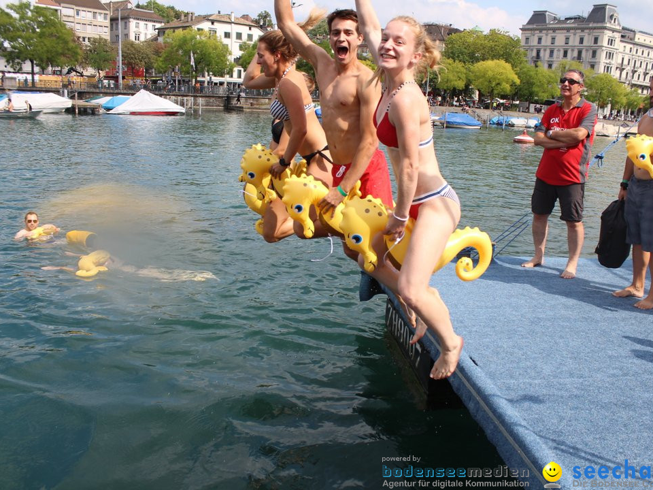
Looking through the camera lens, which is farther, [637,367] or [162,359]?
[162,359]

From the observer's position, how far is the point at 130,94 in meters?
72.9

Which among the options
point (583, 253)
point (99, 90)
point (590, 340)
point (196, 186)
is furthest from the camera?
point (99, 90)

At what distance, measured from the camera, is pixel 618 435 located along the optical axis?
4089mm

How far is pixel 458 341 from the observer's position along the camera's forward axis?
480cm

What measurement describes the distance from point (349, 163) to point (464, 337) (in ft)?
6.74

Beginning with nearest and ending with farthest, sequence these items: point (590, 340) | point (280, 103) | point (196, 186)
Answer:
point (590, 340) → point (280, 103) → point (196, 186)

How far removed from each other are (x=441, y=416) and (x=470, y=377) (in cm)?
149

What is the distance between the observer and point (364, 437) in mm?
5801

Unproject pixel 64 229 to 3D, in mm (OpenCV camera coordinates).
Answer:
(-6120, -359, 13682)

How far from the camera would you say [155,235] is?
13.4 meters

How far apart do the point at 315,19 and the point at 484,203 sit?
14379mm

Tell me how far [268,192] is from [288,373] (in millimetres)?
2186

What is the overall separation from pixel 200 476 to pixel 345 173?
3109 mm

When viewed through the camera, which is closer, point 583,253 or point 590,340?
point 590,340

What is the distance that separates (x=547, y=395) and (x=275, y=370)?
11.3 ft

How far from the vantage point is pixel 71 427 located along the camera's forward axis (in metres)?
5.93

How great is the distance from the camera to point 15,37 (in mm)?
75726

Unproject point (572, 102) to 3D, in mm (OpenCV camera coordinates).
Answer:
(3307, -1917, 7782)

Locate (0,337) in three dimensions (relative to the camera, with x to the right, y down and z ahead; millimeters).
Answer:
(-4418, 1258, 7932)

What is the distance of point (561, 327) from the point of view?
6.01m

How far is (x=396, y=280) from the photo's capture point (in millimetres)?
5106
